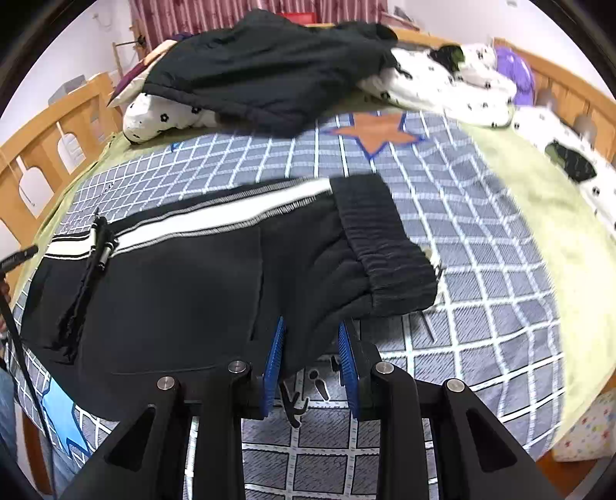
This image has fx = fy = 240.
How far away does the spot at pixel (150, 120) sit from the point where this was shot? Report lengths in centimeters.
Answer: Approx. 44.2 cm.
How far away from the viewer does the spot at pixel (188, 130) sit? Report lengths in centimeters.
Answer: Approx. 51.7 cm.
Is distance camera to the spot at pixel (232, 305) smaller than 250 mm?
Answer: Yes.
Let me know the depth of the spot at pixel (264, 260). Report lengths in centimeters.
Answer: Approx. 20.6 cm.
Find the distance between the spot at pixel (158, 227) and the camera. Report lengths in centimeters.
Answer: Approx. 25.7 cm.
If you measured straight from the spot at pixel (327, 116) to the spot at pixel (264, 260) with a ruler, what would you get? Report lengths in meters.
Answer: Approx. 0.380 m.
